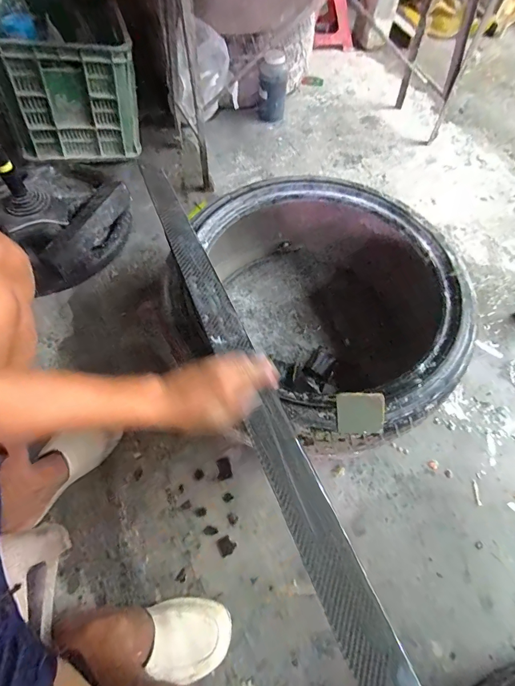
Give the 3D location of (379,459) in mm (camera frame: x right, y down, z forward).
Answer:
(255, 243, 744)

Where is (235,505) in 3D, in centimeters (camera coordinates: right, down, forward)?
(-4.2, 31.3, 68.8)

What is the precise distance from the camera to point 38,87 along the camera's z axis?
0.92 metres

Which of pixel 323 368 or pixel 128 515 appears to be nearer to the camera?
pixel 128 515

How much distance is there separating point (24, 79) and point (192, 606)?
1.24 meters

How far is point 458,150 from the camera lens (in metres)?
1.25

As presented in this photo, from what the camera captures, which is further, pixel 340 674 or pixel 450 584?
pixel 450 584

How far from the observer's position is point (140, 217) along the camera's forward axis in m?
1.11

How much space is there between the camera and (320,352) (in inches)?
32.77

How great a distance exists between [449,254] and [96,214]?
0.85m

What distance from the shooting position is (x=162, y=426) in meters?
0.44

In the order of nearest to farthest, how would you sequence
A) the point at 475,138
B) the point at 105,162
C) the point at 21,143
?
1. the point at 21,143
2. the point at 105,162
3. the point at 475,138

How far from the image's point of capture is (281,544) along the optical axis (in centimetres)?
66.1

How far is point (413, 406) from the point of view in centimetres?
55.8

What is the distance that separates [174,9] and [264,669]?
1350mm

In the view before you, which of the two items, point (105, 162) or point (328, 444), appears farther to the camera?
point (105, 162)

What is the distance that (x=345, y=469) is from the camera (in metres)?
0.73

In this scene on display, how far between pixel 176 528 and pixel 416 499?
1.540 feet

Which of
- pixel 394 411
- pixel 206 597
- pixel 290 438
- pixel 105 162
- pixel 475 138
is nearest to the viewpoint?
pixel 290 438

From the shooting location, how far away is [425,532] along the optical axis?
2.253 ft

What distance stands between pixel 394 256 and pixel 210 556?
30.41 inches

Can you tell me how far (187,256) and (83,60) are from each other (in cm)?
70.8

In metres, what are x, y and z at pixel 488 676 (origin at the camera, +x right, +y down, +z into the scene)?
(0.363, 0.524, 0.562)
